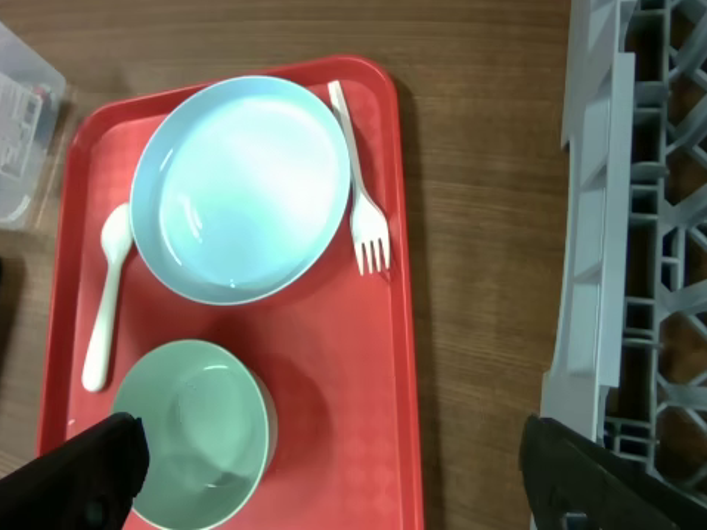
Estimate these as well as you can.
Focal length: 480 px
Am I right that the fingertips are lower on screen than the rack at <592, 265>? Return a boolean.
True
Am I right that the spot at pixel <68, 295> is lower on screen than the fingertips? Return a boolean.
False
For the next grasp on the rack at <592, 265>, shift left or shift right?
right
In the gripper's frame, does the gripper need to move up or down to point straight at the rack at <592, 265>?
Down
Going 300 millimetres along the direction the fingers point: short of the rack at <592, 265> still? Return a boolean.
False
